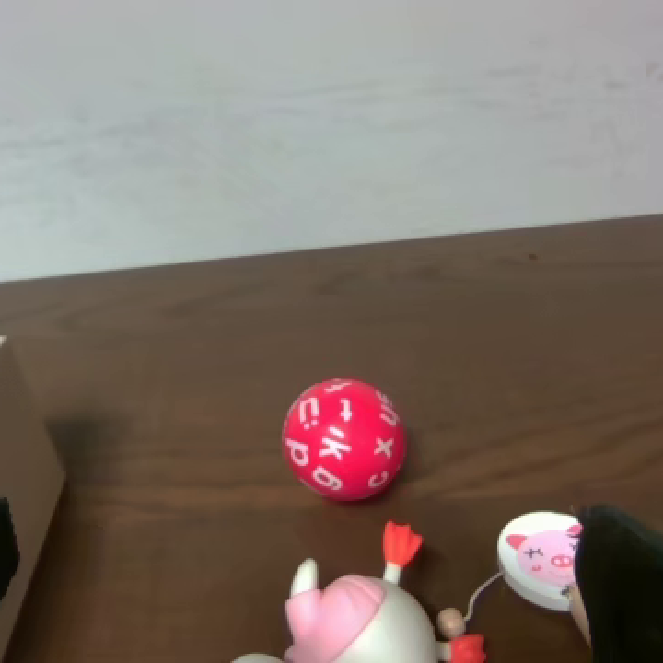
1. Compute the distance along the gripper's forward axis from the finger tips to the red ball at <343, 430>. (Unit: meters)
Around 0.167 meters to go.
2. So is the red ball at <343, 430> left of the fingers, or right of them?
For the red ball at <343, 430>, it's right.
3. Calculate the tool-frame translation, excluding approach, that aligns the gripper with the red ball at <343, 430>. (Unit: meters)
The gripper should go 0.025 meters right and 0.090 meters down.
